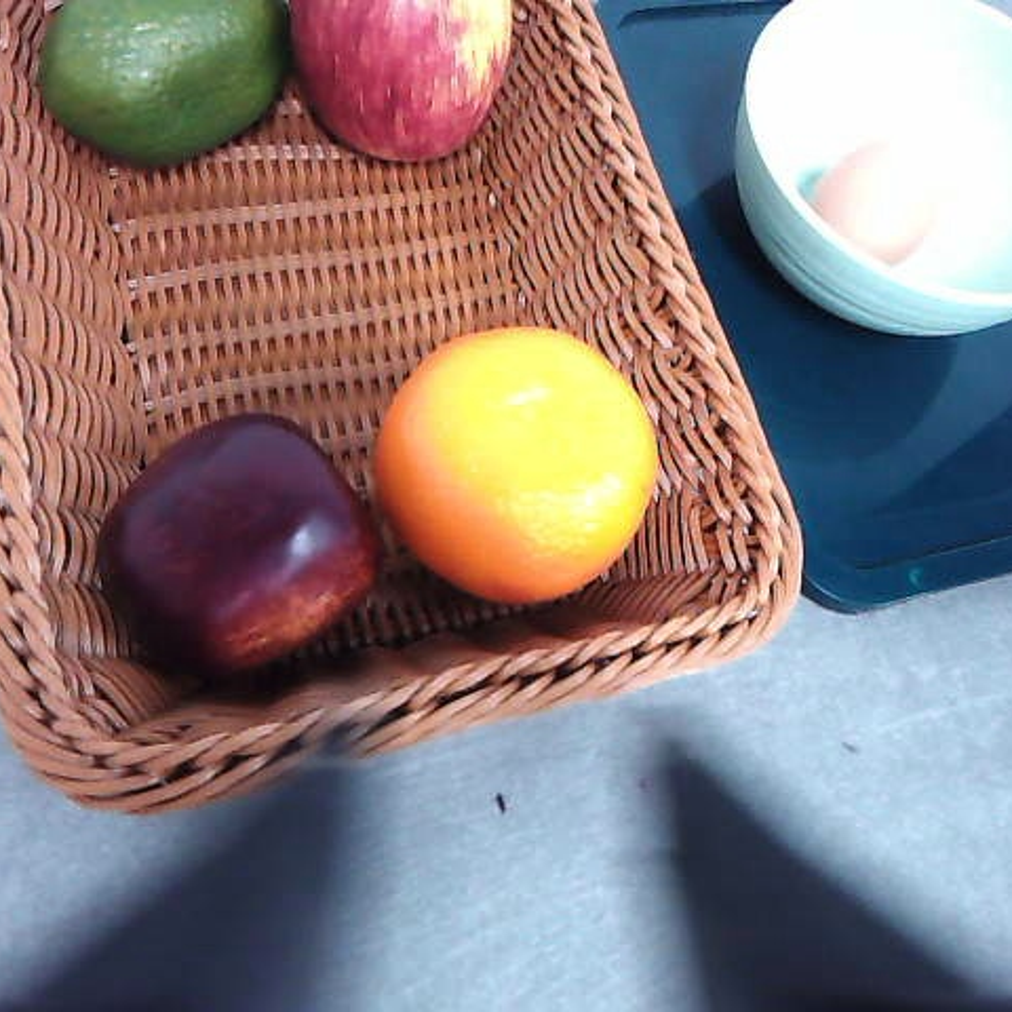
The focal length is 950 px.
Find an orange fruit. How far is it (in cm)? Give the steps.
Position in the image: (517, 466)
Endpoints: (418, 365), (615, 562)
Size in pixels = √((615 − 418)² + (562 − 365)²) = 279 px
Actual size ≈ 7.4 cm
Distance = focal length × actual size / size in pixels = 950 × 7.4 / 279 = 25.2 cm
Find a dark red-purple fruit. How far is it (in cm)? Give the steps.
Position in the image: (237, 540)
Endpoints: (128, 624), (338, 472)
Size in pixels = √((338 − 128)² + (624 − 472)²) = 259 px
Actual size ≈ 6.0 cm
Distance = focal length × actual size / size in pixels = 950 × 6.0 / 259 = 22.0 cm
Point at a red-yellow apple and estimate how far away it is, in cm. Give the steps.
Position in the image: (403, 70)
Endpoints: (302, 81), (502, 81)
Size in pixels = 502 − 302 = 200 px
Actual size ≈ 6.4 cm
Distance = focal length × actual size / size in pixels = 950 × 6.4 / 200 = 30.4 cm
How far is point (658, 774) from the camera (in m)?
0.10
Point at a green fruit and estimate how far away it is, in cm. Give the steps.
Position in the image: (163, 70)
Endpoints: (41, 83), (281, 83)
Size in pixels = 281 − 41 = 240 px
Actual size ≈ 7.1 cm
Distance = focal length × actual size / size in pixels = 950 × 7.1 / 240 = 28.1 cm
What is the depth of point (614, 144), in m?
0.29
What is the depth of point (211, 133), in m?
0.31
